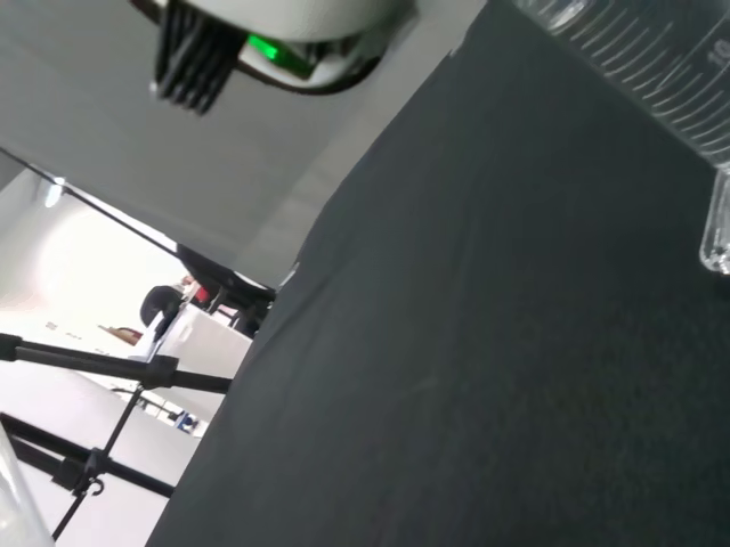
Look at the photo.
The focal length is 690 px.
<question>What's the camera's distance to pixel (x=629, y=368)? Tell me briefly.</question>
<answer>Approximately 0.19 metres.</answer>
<question>How much farther from the camera is pixel (x=162, y=207) than pixel (x=257, y=367)? Tell me briefly.</question>
<answer>Depth difference is 1.41 metres.</answer>
<question>Which is further off, pixel (x=74, y=174) or pixel (x=512, y=359)? Tell me briefly.</question>
<answer>Pixel (x=74, y=174) is the more distant one.</answer>
<question>Need the closer of pixel (x=89, y=427) and pixel (x=51, y=86) to the camera. Tell me briefly.</question>
<answer>Pixel (x=51, y=86) is in front.</answer>
<question>Estimate the distance that separates pixel (x=162, y=207) and pixel (x=629, y=368). Tell me briefly.</question>
<answer>Roughly 2.07 metres in a straight line.</answer>
